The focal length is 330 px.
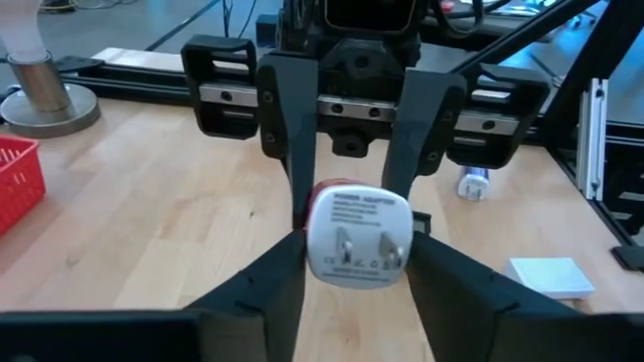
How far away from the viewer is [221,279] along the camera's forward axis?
0.269 m

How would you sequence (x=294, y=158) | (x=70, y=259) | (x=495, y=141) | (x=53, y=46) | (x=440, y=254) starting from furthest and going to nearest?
(x=53, y=46) → (x=70, y=259) → (x=495, y=141) → (x=294, y=158) → (x=440, y=254)

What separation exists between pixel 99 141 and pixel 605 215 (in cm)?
60.3

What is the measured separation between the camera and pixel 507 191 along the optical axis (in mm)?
388

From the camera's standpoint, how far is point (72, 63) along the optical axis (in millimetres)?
489

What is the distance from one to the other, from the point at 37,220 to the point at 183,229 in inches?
5.17

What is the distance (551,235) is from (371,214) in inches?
13.22

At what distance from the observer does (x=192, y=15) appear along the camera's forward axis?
316.7 cm

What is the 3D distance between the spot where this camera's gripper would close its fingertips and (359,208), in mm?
19

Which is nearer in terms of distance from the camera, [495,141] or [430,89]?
[430,89]

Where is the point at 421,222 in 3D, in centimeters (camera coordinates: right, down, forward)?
(9.4, 3.8, 31.9)

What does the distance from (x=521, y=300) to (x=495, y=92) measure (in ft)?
0.451

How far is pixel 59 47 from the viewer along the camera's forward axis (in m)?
2.463

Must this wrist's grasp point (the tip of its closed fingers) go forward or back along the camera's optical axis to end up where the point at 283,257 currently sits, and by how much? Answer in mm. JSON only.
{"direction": "back", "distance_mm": 26}

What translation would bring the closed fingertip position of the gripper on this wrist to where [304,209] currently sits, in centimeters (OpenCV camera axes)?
(-1.8, -1.0, 1.2)

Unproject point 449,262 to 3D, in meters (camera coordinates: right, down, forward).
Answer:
(0.031, 0.019, 0.080)

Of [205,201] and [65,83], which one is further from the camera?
[65,83]

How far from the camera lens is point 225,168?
374 millimetres

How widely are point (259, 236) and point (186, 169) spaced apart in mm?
130

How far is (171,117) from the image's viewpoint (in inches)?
17.48

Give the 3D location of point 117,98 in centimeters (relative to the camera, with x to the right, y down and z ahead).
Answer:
(-29.8, -12.4, 46.5)

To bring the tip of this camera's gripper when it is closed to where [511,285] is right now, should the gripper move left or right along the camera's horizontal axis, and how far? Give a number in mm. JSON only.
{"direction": "right", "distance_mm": 30}

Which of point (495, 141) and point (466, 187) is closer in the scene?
point (495, 141)

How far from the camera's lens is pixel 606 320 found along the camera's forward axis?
3.9 cm

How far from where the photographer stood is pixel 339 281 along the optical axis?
96 millimetres

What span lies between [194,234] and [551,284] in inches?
12.45

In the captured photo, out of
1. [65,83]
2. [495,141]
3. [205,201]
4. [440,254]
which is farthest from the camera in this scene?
[65,83]
